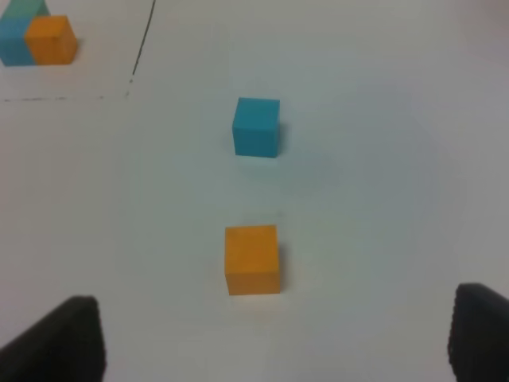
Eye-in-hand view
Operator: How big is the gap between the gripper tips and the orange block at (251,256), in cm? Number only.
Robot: 24.4
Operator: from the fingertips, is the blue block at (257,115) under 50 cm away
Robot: yes
